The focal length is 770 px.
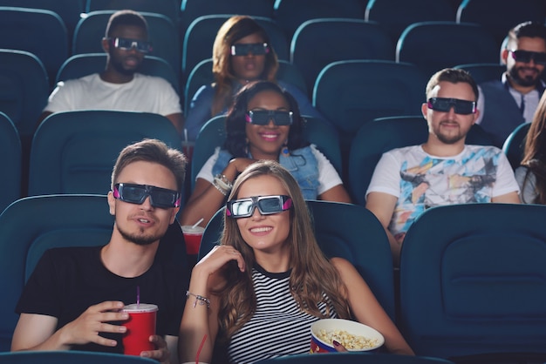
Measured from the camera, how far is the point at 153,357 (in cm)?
146

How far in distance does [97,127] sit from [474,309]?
134 cm

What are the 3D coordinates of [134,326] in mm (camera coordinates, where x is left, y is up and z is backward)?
(257, -270, -1424)

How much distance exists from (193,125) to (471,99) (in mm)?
1145

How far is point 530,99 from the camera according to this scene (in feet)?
11.3

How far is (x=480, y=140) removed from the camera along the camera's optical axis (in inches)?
113

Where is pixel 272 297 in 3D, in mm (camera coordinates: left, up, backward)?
(1, -278, -1844)

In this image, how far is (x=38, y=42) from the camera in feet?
12.8

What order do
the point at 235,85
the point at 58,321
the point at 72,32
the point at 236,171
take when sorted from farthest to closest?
1. the point at 72,32
2. the point at 235,85
3. the point at 236,171
4. the point at 58,321

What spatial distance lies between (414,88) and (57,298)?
6.98 ft

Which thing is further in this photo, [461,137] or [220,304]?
[461,137]

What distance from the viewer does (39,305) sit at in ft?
5.47

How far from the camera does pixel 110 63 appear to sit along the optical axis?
134 inches

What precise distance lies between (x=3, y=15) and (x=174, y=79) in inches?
38.2

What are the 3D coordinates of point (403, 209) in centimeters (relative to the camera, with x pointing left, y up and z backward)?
(-45, -9, -264)

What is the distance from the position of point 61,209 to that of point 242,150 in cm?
90

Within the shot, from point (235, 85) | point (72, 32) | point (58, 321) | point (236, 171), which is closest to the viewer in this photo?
point (58, 321)

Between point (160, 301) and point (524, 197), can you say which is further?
point (524, 197)

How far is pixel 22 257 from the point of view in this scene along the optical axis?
1.80 metres

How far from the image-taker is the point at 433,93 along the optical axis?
2.71 meters

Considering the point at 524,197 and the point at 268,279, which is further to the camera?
the point at 524,197

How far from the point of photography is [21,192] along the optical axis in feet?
8.25

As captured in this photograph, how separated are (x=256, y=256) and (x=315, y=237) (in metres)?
0.15
